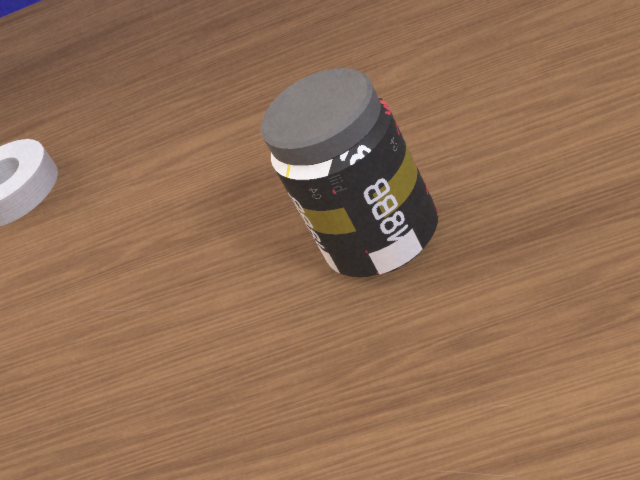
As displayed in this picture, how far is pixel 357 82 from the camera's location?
62.6cm

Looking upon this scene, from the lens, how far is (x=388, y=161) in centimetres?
62.5

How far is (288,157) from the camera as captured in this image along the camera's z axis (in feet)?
2.027

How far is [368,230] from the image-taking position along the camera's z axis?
0.638 m

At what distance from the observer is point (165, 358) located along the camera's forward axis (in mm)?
688

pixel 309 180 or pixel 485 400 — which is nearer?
pixel 485 400

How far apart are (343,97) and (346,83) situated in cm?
1.1

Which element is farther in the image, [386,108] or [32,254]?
[32,254]

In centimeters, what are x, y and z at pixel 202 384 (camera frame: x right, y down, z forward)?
(-6.1, 7.5, 66.1)

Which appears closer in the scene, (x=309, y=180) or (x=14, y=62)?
(x=309, y=180)

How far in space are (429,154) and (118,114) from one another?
279 millimetres

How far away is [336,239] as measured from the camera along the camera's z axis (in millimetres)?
646

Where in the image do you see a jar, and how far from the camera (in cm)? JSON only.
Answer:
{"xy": [349, 172], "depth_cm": 61.5}

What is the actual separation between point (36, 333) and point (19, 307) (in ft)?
0.114

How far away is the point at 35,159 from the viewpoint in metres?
0.869

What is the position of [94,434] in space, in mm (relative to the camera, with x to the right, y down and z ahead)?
(-119, 102, 667)

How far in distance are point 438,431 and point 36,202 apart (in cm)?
39.5

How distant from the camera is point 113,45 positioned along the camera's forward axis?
3.253 feet
